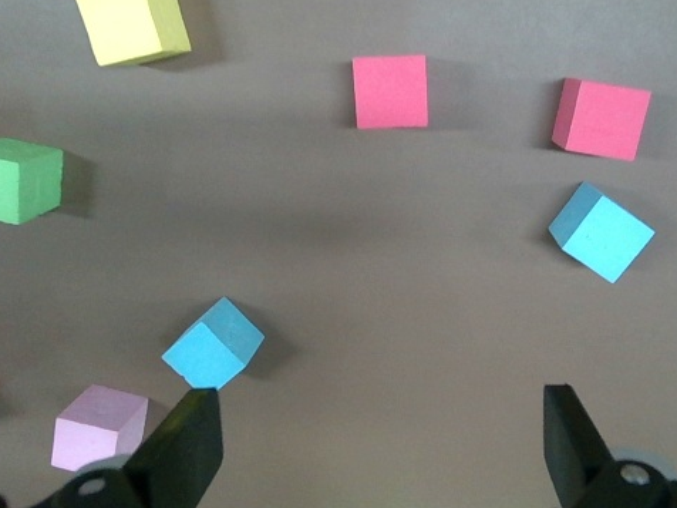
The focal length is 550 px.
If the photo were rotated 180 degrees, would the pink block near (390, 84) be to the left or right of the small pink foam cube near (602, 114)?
right
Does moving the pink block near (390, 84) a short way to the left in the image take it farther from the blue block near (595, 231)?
yes
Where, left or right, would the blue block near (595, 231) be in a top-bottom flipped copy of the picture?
right
